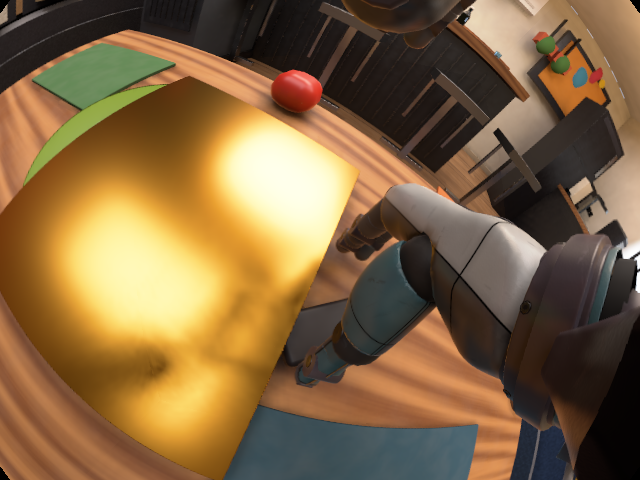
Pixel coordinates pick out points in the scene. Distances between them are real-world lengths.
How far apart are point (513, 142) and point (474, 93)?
2.19 metres

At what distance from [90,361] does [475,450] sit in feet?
1.64

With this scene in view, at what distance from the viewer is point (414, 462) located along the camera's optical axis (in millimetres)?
170

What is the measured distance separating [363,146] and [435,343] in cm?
36.7

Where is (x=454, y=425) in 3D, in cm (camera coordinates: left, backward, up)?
(-19.0, -22.2, -26.2)

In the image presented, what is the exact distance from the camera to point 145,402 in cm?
10.8

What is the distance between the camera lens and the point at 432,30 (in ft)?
0.32

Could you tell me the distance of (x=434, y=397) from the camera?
0.23 m

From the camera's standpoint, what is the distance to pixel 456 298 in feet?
0.22

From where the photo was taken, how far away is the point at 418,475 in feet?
0.53

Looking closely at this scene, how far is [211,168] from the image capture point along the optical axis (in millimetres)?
228

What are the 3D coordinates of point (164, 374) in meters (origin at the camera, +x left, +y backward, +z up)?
(0.113, -0.126, -0.098)

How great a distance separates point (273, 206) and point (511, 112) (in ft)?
12.17

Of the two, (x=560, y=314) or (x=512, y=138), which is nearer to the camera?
(x=560, y=314)

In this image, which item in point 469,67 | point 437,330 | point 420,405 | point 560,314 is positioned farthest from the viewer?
point 469,67

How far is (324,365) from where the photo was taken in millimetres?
132

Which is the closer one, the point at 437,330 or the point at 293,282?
the point at 293,282

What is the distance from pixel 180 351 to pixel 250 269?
9.2cm

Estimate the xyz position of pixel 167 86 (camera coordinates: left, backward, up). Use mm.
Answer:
(238, -259, 239)

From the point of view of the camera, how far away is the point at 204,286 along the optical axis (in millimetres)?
173

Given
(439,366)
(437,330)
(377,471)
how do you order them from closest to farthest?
(377,471)
(439,366)
(437,330)

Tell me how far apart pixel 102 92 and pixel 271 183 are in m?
0.35

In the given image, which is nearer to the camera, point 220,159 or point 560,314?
point 560,314
